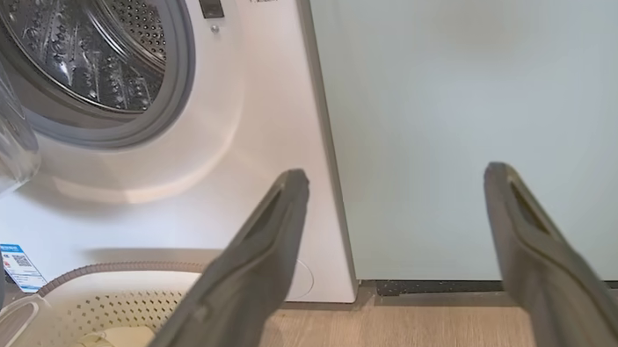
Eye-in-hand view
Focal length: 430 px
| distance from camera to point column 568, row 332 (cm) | 7 |
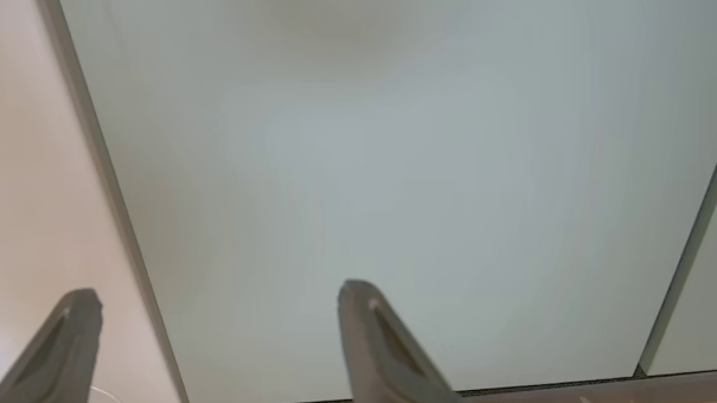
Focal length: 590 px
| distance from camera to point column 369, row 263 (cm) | 47 |
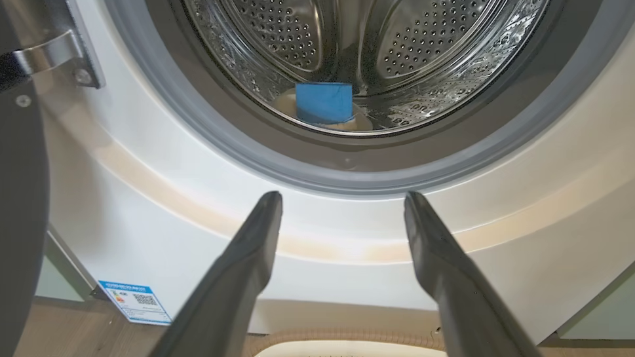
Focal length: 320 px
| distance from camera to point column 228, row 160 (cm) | 28 |
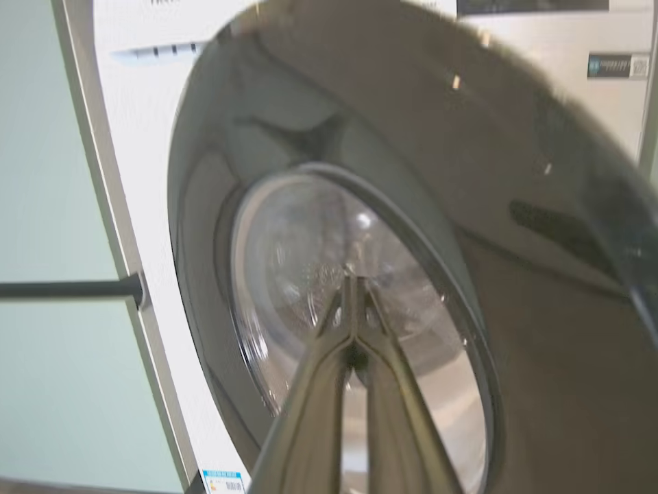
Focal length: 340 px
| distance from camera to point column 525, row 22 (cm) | 30 |
